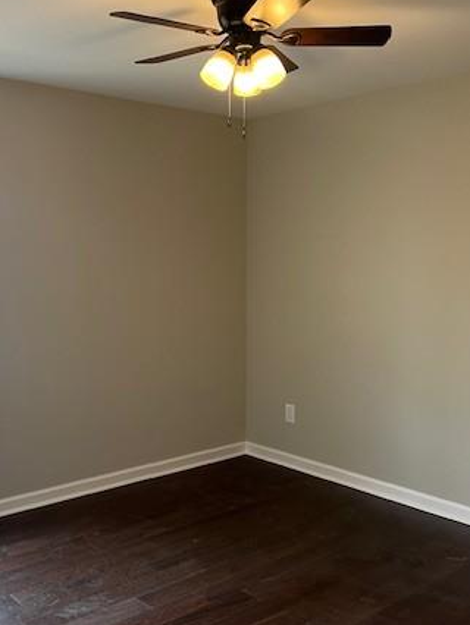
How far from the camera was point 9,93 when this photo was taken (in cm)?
370

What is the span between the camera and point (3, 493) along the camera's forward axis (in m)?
3.82

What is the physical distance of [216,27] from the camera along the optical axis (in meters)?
2.87

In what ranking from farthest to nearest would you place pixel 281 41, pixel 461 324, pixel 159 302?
1. pixel 159 302
2. pixel 461 324
3. pixel 281 41

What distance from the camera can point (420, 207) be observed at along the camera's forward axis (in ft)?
12.8

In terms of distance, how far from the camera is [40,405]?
3946 millimetres

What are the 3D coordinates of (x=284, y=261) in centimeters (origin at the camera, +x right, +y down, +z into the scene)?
(33, -35, 471)

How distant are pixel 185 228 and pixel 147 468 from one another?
5.26ft

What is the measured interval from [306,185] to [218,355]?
1.32 meters

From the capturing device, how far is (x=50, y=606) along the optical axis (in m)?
2.84

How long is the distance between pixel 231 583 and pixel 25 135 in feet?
8.44

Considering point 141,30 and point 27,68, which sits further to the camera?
point 27,68

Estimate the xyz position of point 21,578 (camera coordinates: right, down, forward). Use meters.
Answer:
(-0.97, 1.21, 3.08)

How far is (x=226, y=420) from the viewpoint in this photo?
4935 mm

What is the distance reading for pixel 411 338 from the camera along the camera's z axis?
4.00 metres

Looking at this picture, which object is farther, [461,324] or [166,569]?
[461,324]

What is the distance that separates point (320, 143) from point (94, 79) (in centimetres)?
149

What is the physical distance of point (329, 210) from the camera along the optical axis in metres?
4.40

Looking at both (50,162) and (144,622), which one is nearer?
(144,622)

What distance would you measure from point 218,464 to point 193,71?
8.62 ft

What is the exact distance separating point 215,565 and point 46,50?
253cm

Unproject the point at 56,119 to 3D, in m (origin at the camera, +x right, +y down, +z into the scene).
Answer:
(-1.02, -1.10, 3.89)

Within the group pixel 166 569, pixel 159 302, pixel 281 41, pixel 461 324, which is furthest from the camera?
pixel 159 302
